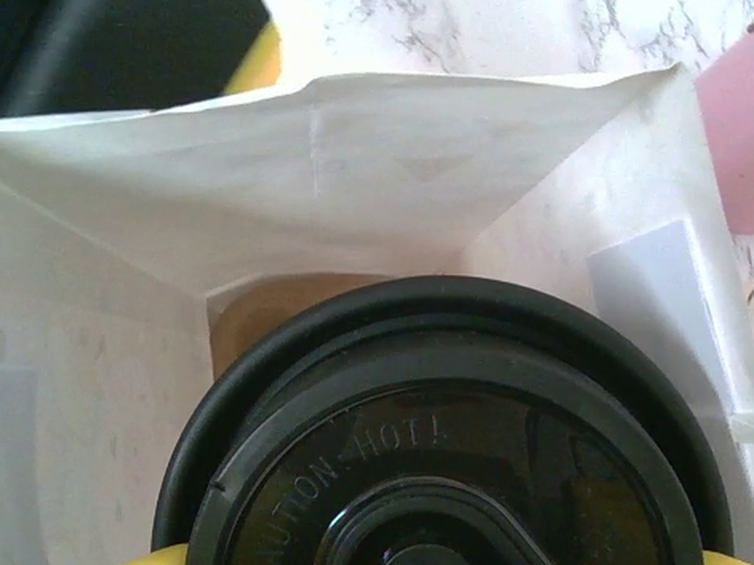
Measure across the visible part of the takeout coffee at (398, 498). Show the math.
True span ~ 8.3 cm
Opposite edges: (160, 500), (724, 497)
Apparent span = sqrt((724 - 160)**2 + (500 - 497)**2) = 564 px
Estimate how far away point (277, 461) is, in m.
0.082
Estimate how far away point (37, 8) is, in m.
0.111
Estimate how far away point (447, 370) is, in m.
0.081
